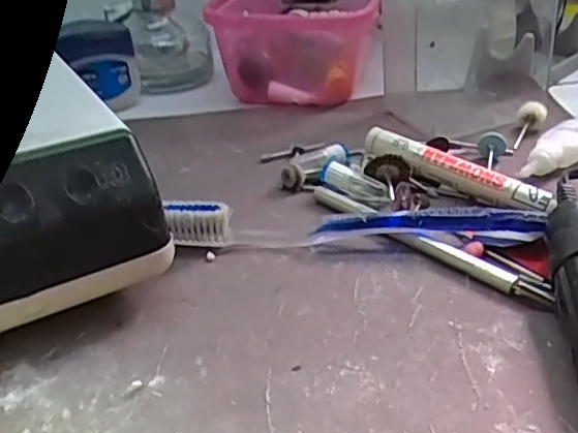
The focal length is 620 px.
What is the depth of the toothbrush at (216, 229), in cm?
28.2
